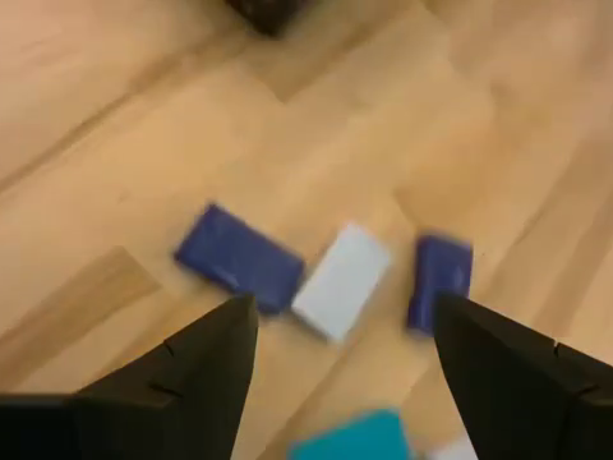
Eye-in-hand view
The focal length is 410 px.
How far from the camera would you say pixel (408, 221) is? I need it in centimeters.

The distance between the lens and pixel (408, 221) is 27.5 cm.

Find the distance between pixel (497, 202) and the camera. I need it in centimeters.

The camera sees pixel (497, 202) at a depth of 30.5 cm.

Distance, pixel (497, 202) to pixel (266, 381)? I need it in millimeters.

The direct distance between pixel (497, 202) and pixel (266, 381) works out to 210 mm.

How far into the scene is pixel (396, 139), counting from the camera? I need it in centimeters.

The z-distance from the camera to pixel (396, 139) is 28.9 cm.

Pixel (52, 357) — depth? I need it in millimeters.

The z-distance from the camera to pixel (52, 357) is 193 mm.

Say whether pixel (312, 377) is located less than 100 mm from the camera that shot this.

No

